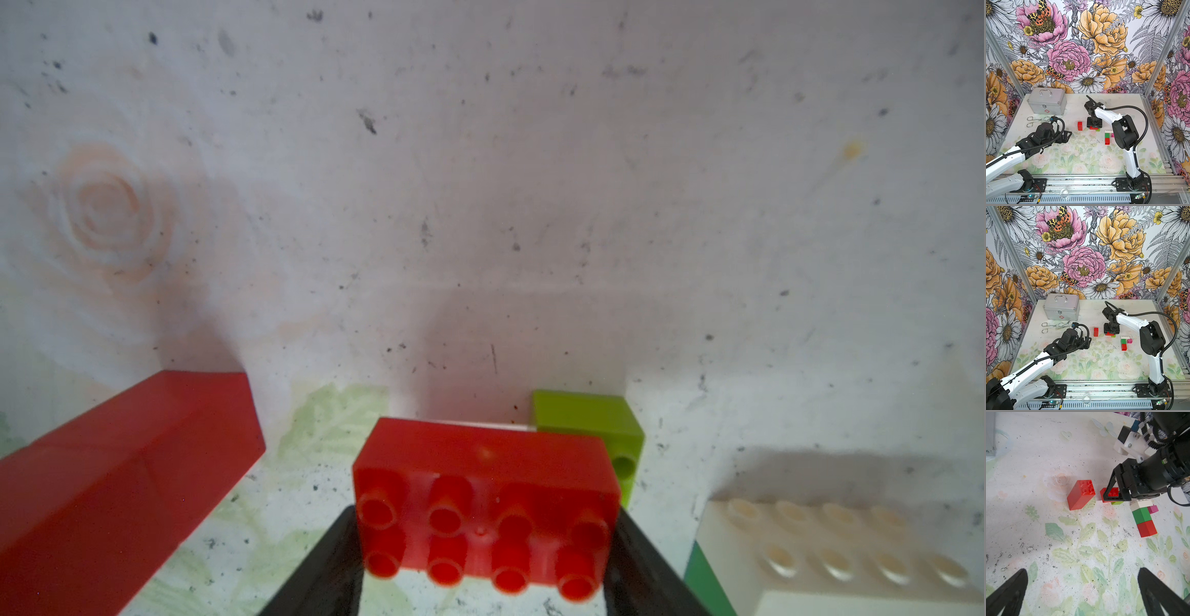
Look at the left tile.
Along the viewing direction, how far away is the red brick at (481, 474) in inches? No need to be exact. 3 inches
